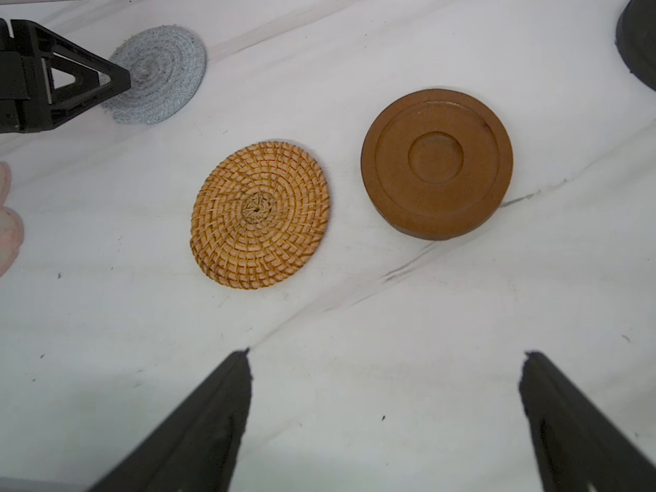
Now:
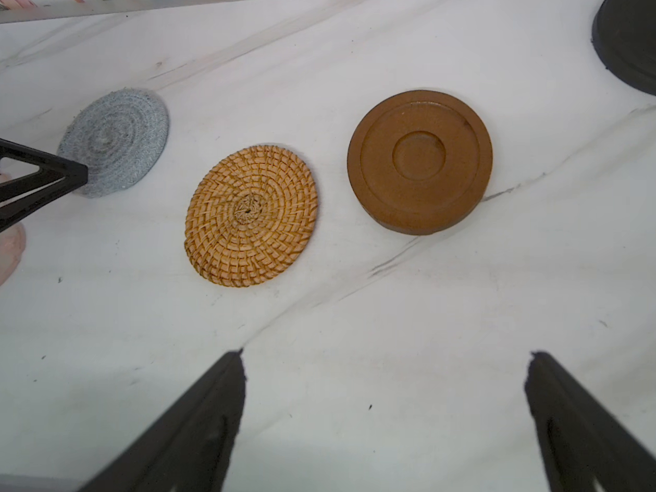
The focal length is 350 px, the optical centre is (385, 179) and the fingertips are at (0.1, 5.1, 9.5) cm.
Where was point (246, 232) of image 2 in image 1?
[255, 232]
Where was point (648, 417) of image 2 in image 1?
out of view
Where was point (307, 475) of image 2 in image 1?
[316, 486]
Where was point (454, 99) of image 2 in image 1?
[472, 99]
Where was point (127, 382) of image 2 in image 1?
[130, 385]
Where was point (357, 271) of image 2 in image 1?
[370, 276]
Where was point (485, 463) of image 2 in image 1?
[499, 479]
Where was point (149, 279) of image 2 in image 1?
[153, 277]
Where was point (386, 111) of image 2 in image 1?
[402, 109]
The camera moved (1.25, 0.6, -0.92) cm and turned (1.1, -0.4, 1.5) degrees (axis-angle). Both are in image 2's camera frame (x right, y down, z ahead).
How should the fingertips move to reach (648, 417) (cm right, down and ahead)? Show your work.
In image 1: out of view, so can't triangulate
Depth ≈ 19.0 cm
Right of the camera ≈ 14.4 cm
Down from the camera ≈ 12.1 cm
Offset = (right, down, depth) - fingertips = (14.4, 12.1, 19.0) - (0.1, 5.1, 9.5) = (14.3, 7.0, 9.5) cm
Between the fingers? no
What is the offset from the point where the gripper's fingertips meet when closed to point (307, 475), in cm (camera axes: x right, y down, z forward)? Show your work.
In image 1: (316, 486)
Lens distortion: small
Corrected for the turn = (316, 486) rotated by (-1.1, 0.4, -1.5) degrees = (326, 499)
Parallax in y = 499 - 475 = 24 px
Pixels from centre = 499 - 179 = 320 px
Depth = (focal length * move down - pixels from centre * move ahead) / parallax = (350 * 0.6 - 320 * (-0.92)) / 24 = (210 - (-294.4)) / 24 = 504.4 / 24 = 21.0 cm
Right of the camera ≈ -4.7 cm
Down from the camera ≈ 16.6 cm
Offset = (right, down, depth) - fingertips = (-4.7, 16.6, 21.0) - (0.1, 5.1, 9.5) = (-4.8, 11.5, 11.5) cm
Between the fingers? no
